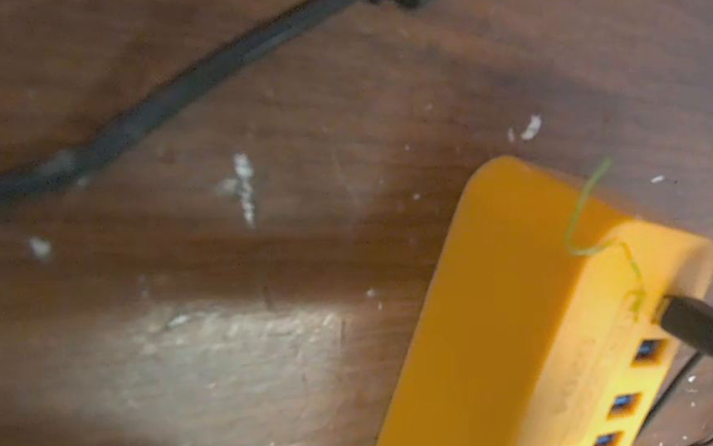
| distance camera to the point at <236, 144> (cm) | 8 |
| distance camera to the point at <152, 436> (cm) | 9 |
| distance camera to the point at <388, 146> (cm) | 9 |
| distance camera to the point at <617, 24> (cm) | 11 |
